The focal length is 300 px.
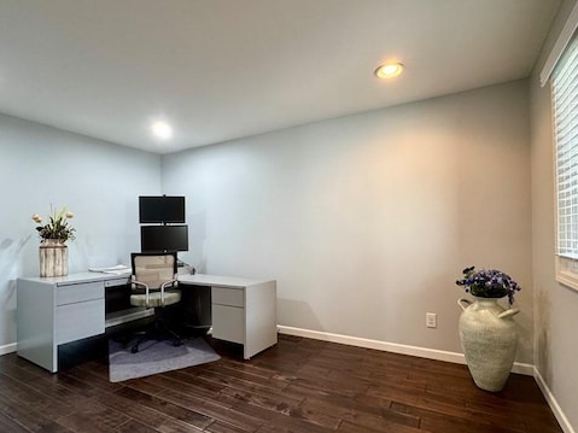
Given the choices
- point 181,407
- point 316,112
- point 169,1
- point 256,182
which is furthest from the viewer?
point 256,182

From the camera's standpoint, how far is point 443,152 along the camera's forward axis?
274 centimetres

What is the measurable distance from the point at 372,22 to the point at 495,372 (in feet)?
7.88

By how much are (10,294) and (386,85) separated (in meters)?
4.07

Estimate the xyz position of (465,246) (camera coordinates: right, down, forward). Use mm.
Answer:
(1511, 272, 2611)

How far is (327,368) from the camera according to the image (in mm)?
2513

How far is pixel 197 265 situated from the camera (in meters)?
4.04

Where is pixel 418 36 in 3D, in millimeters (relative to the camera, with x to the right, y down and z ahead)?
(807, -1117, 1976)

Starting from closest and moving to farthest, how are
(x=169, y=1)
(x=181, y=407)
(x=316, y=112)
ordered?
1. (x=169, y=1)
2. (x=181, y=407)
3. (x=316, y=112)

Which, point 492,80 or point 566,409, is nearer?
point 566,409

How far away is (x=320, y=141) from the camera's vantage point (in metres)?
3.33

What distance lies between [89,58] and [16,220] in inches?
79.2

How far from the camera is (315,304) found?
3.26 metres

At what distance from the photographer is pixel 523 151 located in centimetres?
245

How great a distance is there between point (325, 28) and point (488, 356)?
2.40 meters

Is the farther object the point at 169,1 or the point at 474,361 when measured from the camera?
the point at 474,361

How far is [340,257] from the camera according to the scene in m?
3.14

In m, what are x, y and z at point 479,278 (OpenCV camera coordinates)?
(1.38, 0.46, 2.19)

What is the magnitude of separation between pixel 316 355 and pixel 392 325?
79cm

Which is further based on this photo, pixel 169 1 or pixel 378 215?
pixel 378 215

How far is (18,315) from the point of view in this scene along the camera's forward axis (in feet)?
9.30

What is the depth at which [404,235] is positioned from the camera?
112 inches

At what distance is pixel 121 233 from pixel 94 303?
1383 millimetres
